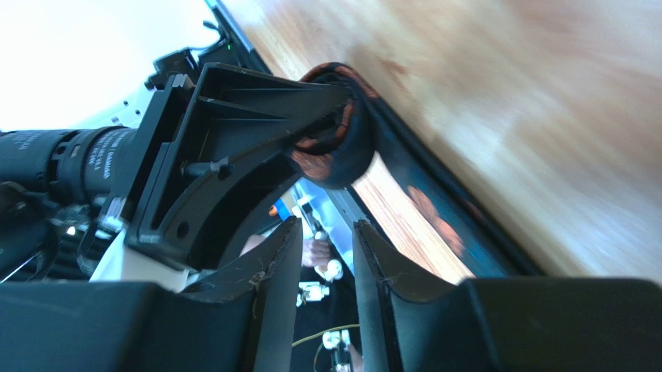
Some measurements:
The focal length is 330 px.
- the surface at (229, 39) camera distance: 525 mm
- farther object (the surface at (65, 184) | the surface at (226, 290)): The surface at (65, 184)
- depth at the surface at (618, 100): 69 mm
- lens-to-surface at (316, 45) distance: 219 mm
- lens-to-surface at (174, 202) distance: 153 mm
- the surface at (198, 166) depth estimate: 157 mm
